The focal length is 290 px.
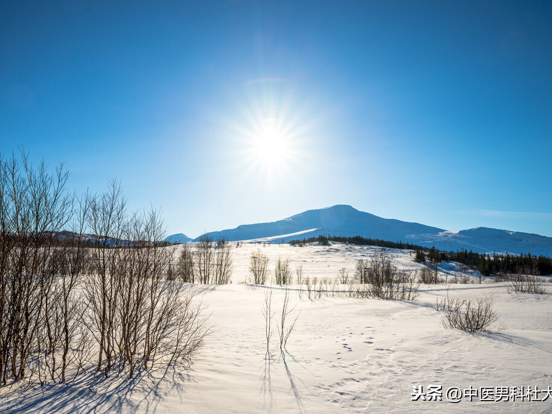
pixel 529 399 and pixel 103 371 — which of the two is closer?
pixel 529 399

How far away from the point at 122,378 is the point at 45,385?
3.60 ft

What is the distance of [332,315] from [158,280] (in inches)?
253

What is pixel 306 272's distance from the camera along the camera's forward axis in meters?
31.6

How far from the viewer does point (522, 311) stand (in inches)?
412

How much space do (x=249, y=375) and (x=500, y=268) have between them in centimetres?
5042

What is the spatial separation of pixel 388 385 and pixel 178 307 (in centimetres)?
405

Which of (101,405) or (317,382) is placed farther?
(317,382)

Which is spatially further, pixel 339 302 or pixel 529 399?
pixel 339 302

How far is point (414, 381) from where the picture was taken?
4427 millimetres

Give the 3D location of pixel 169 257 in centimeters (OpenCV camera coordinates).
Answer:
(-222, 108, 596)

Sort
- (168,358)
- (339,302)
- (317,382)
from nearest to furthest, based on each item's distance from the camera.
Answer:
(317,382) → (168,358) → (339,302)

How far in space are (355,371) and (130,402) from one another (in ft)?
11.4

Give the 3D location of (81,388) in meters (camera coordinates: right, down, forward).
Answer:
(-2.87, 2.69, 4.21)

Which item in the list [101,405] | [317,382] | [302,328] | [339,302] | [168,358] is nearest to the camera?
[101,405]

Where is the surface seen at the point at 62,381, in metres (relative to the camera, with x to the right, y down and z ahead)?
(-3.35, 2.75, 4.47)

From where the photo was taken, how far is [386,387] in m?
4.24

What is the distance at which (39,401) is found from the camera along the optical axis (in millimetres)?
3785

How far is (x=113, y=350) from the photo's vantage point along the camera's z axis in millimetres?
4626

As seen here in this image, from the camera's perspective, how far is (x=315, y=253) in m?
47.7

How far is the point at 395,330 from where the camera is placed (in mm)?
7668

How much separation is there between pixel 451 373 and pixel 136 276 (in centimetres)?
552

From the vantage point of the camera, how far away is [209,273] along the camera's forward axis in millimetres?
23366
